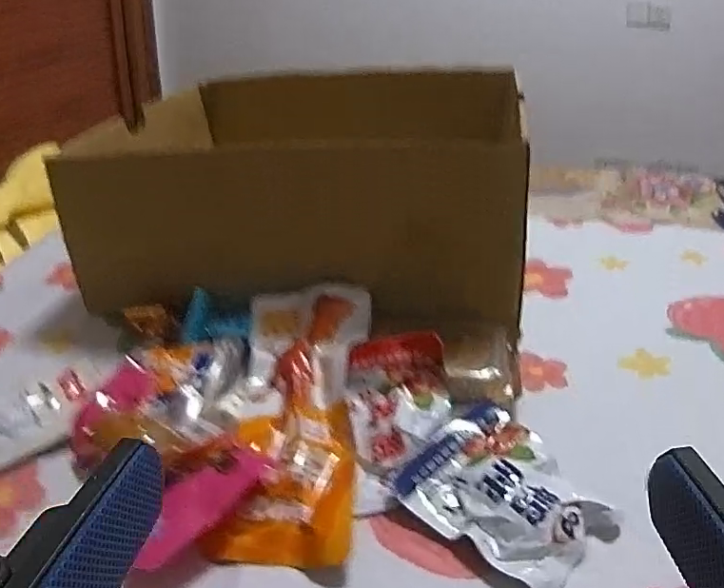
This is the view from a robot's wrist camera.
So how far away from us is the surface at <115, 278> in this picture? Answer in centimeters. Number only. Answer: 38.2
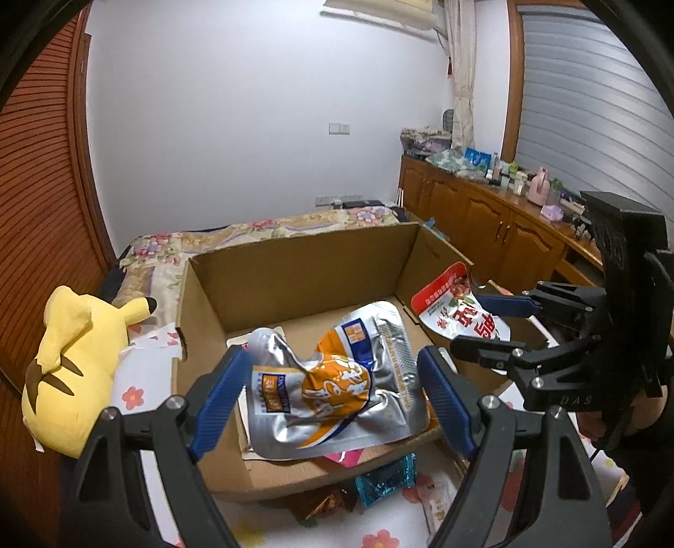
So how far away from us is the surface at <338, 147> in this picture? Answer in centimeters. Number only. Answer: 186.6
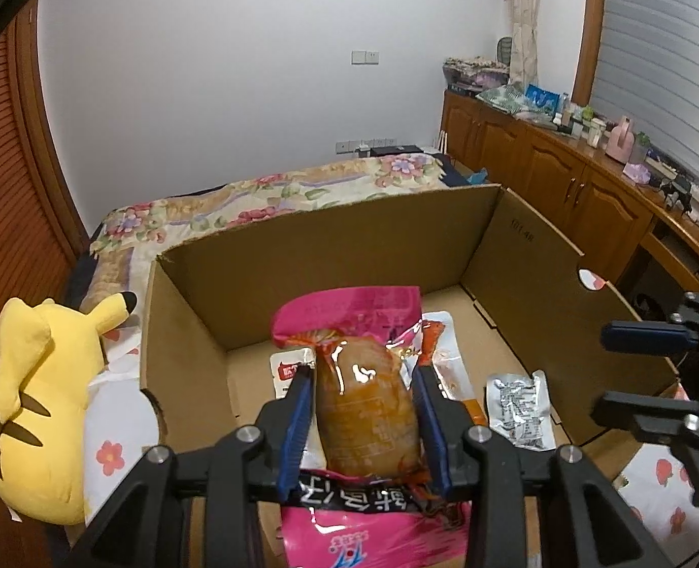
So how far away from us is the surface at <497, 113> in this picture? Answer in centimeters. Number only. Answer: 144.0
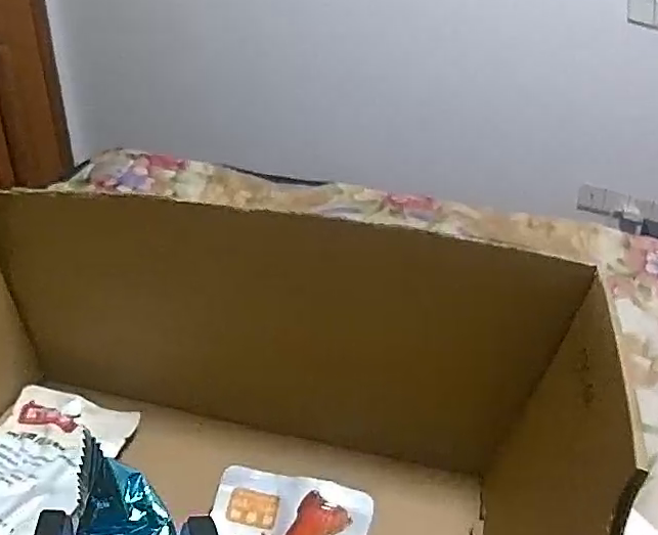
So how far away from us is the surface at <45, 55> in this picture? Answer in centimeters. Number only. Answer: 200.1
